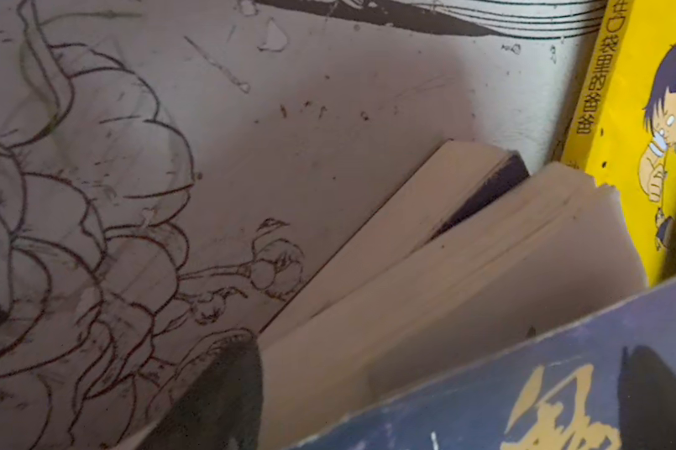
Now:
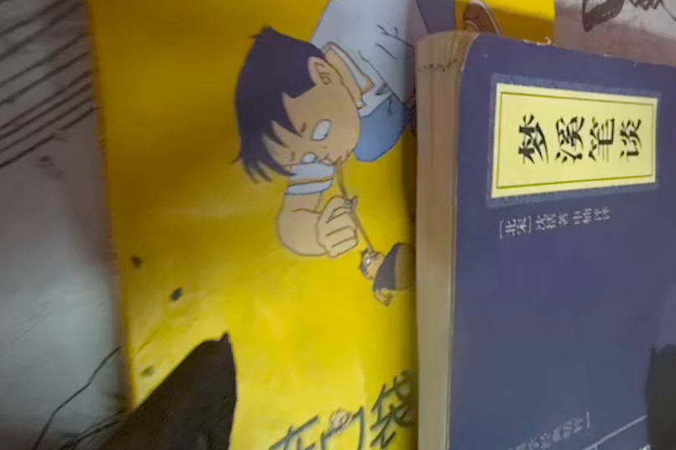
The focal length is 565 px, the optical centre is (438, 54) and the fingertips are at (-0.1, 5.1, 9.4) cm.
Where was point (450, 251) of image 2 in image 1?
out of view
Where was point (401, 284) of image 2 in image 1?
[665, 243]
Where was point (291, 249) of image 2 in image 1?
[639, 180]
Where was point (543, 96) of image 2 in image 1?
out of view
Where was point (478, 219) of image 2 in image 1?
out of view
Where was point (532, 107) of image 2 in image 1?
out of view
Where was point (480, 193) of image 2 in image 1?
out of view
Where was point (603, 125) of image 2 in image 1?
out of view
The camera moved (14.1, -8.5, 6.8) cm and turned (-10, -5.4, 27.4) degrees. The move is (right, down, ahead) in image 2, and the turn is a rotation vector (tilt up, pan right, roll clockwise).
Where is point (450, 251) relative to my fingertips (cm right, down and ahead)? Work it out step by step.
Match in image 1: out of view, so can't triangulate
Depth ≈ 14.7 cm
Right of the camera ≈ 0.3 cm
Down from the camera ≈ 4.8 cm
Offset = (right, down, depth) - fingertips = (0.3, 4.8, 14.7) - (-0.1, 5.1, 9.4) = (0.4, -0.3, 5.3) cm
Between the fingers? no
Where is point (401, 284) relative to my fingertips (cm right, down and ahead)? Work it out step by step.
Match in image 1: (665, 243)
Lens distortion: small
Without the rotation = (665, 243) rotated by (10, 5.4, -27.4) degrees = (762, 9)
Shift in x = 762 - 401 = 361 px
Pixels from centre = 762 - 438 = 324 px
Depth = (focal length × move right - pixels from centre × move ahead) / shift = (565 × 14.1 - 324 × 6.8) / 361 = (7966.5 - 2203.2) / 361 = 5763.3 / 361 = 16.0 cm
Right of the camera ≈ -1.0 cm
Down from the camera ≈ 6.1 cm
Offset = (right, down, depth) - fingertips = (-1.0, 6.1, 16.0) - (-0.1, 5.1, 9.4) = (-0.9, 1.0, 6.6) cm
Between the fingers? no
